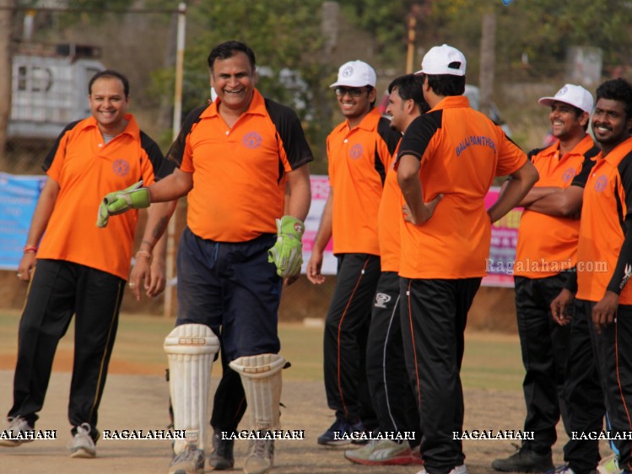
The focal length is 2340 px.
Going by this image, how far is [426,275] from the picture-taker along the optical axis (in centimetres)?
1312

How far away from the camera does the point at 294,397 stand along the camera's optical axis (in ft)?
72.7

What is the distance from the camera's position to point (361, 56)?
230 ft

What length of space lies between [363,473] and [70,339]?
19.4 meters

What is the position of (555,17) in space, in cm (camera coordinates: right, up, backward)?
(511, 468, -4993)

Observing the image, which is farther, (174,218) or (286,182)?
(174,218)

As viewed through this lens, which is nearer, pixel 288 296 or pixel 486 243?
pixel 486 243

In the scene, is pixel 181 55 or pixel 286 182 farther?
pixel 181 55

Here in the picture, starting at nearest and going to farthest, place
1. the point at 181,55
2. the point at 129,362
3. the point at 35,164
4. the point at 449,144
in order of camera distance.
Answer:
1. the point at 449,144
2. the point at 129,362
3. the point at 181,55
4. the point at 35,164

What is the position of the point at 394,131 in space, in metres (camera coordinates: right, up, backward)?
(0.55, 0.74, -16.45)

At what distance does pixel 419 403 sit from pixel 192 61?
119 feet

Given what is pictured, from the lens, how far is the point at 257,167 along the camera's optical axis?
46.7ft

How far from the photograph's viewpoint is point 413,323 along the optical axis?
1327 cm

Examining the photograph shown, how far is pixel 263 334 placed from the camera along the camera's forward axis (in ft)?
46.3

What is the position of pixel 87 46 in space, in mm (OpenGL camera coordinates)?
(-5493, 4572, -56066)

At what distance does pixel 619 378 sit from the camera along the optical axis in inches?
514

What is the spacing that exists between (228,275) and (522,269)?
84.6 inches

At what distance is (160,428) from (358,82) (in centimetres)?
310

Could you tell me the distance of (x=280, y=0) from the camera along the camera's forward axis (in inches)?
2355

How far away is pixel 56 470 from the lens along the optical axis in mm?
14352

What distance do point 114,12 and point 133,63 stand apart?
115ft

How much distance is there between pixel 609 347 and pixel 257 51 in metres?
36.3

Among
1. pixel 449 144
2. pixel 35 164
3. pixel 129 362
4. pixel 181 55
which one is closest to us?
pixel 449 144
